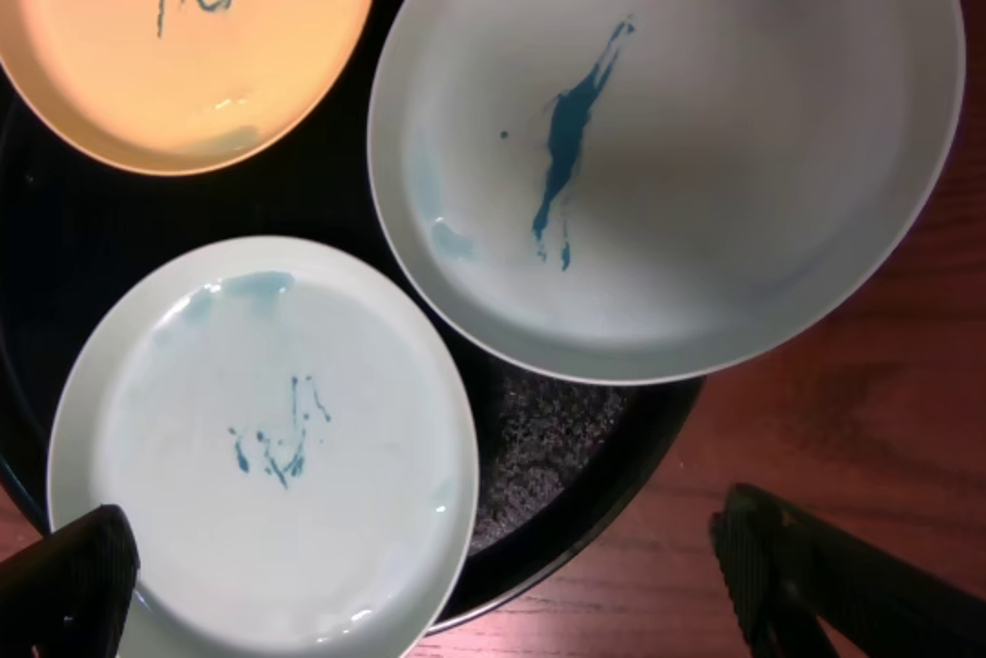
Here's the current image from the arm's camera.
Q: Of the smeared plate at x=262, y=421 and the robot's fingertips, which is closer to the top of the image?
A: the smeared plate at x=262, y=421
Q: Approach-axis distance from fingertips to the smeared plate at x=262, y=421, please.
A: 139 millimetres
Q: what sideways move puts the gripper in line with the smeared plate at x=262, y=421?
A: left by 63 millimetres
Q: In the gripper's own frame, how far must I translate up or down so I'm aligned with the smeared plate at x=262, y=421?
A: down by 69 millimetres
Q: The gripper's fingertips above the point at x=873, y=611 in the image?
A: yes
